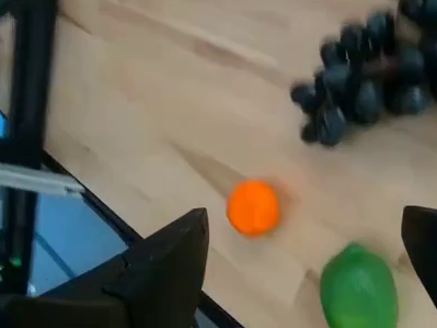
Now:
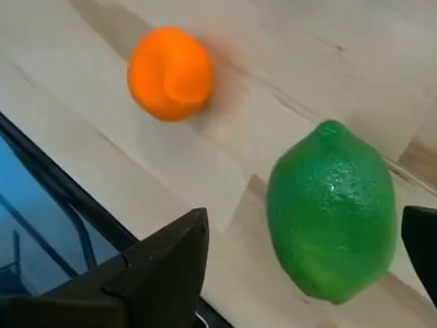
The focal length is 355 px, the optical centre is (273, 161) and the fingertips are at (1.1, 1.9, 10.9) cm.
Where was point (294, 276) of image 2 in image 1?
out of view
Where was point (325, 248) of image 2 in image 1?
[356, 321]
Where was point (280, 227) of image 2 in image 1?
[330, 306]
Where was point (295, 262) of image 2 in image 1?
out of view
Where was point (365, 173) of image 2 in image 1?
[377, 275]
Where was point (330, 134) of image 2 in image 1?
[355, 252]
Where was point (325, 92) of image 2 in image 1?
[350, 221]
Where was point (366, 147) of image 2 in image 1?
[377, 259]
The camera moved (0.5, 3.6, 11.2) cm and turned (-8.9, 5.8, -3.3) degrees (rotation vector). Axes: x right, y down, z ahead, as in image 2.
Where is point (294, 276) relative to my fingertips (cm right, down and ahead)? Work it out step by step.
Match in image 1: out of view, so can't triangulate
Depth ≈ 12.8 cm
Right of the camera = (x - centre x) × depth / focal length = (294 - 273) × 12.8 / 355 = 0.8 cm
Down from the camera = (y - centre y) × depth / focal length = (276 - 161) × 12.8 / 355 = 4.1 cm
Offset = (right, down, depth) - fingertips = (0.8, 4.1, 12.8) - (1.1, 1.9, 10.9) = (-0.3, 2.2, 1.9) cm
Between the fingers? no
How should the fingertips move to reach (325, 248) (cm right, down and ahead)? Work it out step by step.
Match in image 1: (356, 321)
Lens distortion: small
Without the rotation = (356, 321) rotated by (8.9, -5.8, 3.3) degrees = (308, 260)
Shift in x = 308 - 325 = -17 px
Pixels from centre = 308 - 273 = 35 px
Depth = (focal length × move right - pixels from centre × move ahead) / shift = (355 × 0.5 - 35 × 11.2) / (-17) = (177.5 - 392) / (-17) = -214.5 / (-17) = 12.6 cm
Right of the camera = (x - centre x) × depth / focal length = (325 - 273) × 12.6 / 355 = 1.8 cm
Down from the camera = (y - centre y) × depth / focal length = (248 - 161) × 12.6 / 355 = 3.1 cm
Offset = (right, down, depth) - fingertips = (1.8, 3.1, 12.6) - (1.1, 1.9, 10.9) = (0.7, 1.2, 1.7) cm
Between the fingers? maybe
